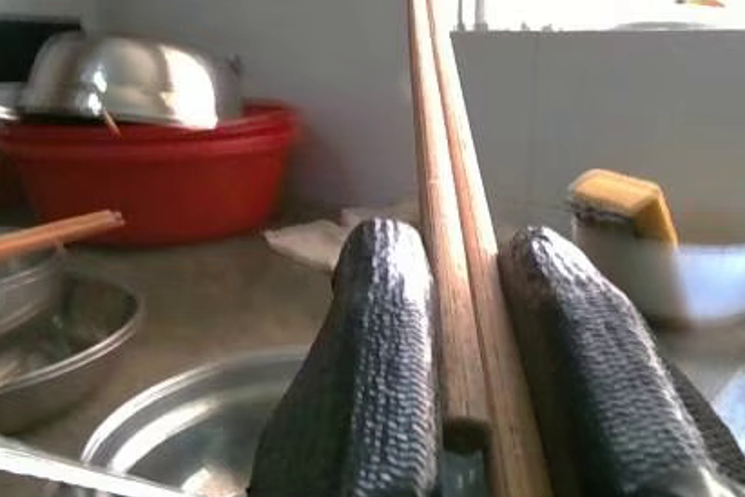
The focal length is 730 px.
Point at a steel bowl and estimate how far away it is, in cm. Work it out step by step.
Position in the image: (84, 75)
Endpoints: (32, 71), (238, 88)
Span in the image = sqrt((238 - 32)^2 + (88 - 71)^2) = 207 px
True span: about 18.5 cm
Distance from the camera = focal length * true span / span in the image = 730 * 18.5 / 207 = 65.2 cm
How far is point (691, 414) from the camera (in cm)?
6.3
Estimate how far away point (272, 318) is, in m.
0.464
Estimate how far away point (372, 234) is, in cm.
9.1
